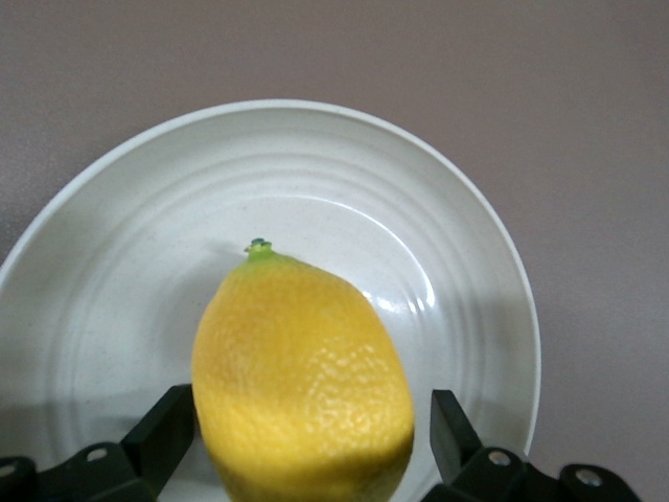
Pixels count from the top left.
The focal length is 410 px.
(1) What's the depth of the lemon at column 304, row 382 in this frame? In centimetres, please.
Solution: The lemon at column 304, row 382 sits about 10.1 centimetres away.
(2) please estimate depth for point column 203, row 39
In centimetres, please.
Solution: It's about 15.4 centimetres away.
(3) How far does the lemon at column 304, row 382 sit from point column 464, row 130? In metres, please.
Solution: Straight line: 0.145 metres.
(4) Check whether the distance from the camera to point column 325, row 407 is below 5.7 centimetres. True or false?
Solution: false
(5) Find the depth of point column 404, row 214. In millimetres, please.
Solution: Its depth is about 164 millimetres.
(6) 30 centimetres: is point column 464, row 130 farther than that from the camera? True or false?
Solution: false
